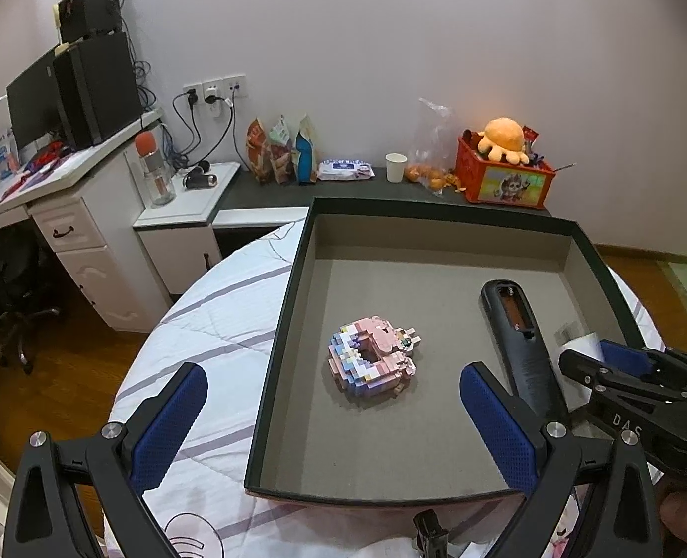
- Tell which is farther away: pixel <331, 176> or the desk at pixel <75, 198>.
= pixel <331, 176>
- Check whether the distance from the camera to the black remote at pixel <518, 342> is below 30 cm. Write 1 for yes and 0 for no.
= 1
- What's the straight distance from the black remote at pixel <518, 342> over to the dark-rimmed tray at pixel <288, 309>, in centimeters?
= 17
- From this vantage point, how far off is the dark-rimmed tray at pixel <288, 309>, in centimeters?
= 19
